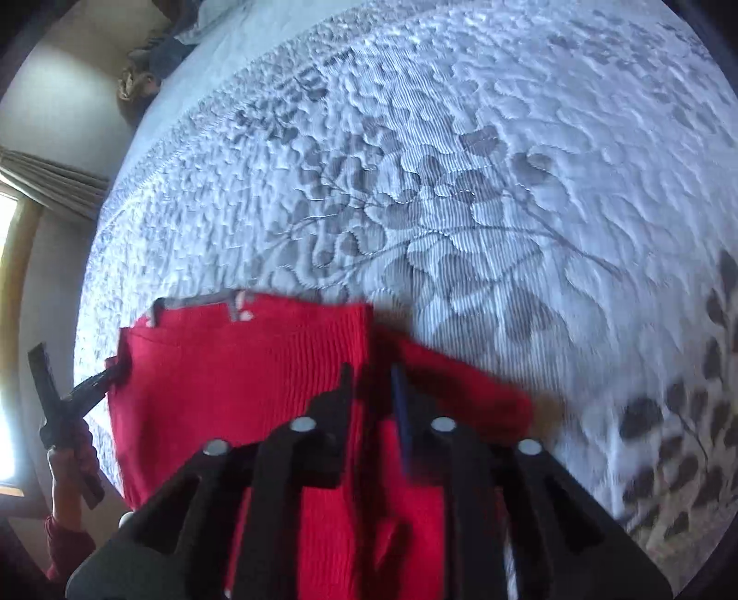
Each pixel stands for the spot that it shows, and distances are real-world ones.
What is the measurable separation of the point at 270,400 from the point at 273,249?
10.9 centimetres

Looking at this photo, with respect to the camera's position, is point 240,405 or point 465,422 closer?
point 465,422

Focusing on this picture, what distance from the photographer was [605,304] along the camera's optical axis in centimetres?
9.2

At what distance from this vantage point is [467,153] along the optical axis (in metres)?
0.139

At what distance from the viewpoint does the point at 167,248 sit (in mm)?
297

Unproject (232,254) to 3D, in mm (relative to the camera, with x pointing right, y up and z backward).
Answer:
(-122, 44, -228)

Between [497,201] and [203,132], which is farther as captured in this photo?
[203,132]

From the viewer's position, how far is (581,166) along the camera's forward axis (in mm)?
104

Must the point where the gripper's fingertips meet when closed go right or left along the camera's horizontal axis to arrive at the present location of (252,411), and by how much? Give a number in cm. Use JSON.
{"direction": "left", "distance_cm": 7.4}

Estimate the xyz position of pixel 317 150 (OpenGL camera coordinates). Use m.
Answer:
(-0.043, 0.126, -0.206)

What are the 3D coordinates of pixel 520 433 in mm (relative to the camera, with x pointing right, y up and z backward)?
(63, -54, -96)

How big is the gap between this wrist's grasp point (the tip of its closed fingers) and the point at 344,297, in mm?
53

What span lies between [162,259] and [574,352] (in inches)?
16.47

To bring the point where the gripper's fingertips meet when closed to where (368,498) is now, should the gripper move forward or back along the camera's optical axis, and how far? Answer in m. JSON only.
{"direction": "back", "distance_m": 0.022}

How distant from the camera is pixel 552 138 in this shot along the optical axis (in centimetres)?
11.3

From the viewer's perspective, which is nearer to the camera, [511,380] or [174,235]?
[511,380]

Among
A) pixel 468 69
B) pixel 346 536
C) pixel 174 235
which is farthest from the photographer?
pixel 174 235

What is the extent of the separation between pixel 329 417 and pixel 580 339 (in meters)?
0.105

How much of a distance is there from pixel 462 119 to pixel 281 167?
159mm

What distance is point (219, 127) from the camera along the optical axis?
31.8 cm

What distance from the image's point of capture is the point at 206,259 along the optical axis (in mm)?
246

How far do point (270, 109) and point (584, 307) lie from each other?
0.357 meters

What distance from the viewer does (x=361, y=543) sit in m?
0.098

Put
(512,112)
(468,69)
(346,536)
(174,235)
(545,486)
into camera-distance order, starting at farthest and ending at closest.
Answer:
(174,235), (468,69), (512,112), (346,536), (545,486)

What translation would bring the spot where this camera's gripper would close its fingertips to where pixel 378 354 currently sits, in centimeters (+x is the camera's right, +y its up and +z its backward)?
(0.3, 1.2, -0.4)

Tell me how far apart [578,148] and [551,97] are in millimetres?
47

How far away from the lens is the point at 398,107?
0.175 meters
